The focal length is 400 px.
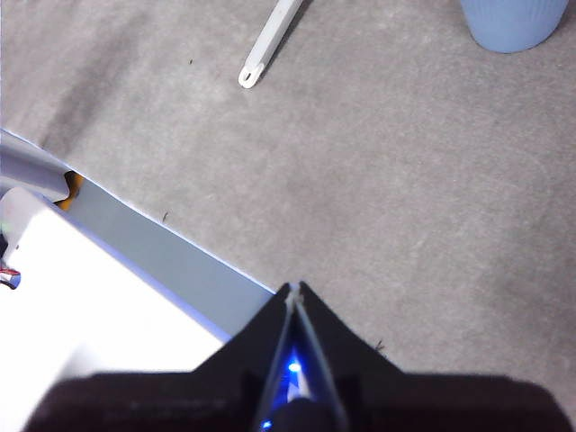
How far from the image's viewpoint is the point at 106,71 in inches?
18.26

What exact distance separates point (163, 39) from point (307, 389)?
42.5 cm

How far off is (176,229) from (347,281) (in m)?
0.167

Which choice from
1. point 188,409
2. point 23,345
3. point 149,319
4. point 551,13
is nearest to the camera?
point 188,409

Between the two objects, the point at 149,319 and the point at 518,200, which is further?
the point at 149,319

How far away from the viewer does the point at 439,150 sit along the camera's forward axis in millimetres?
279

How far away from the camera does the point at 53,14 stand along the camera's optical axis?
0.548 m

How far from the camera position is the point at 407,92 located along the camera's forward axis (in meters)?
0.300

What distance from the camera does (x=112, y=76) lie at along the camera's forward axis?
45.8 cm

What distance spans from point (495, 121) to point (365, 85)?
0.099 m

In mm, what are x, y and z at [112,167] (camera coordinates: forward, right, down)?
(420, -188, -48)

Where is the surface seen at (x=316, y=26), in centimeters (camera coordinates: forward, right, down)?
(35.0, 1.8, -16.2)

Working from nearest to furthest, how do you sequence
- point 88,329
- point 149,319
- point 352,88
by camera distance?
point 352,88
point 149,319
point 88,329

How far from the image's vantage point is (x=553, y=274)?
0.766 feet

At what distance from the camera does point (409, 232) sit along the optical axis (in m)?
0.274

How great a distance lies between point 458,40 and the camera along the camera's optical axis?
0.292 m

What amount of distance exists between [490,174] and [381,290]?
0.103 metres

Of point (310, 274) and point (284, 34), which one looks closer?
point (310, 274)

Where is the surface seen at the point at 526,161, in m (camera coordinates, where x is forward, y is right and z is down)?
(0.254, 0.144, -0.033)

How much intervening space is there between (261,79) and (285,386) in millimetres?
302

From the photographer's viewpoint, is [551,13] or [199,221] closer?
[551,13]

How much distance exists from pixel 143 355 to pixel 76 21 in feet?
1.425

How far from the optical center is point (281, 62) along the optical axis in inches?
14.10
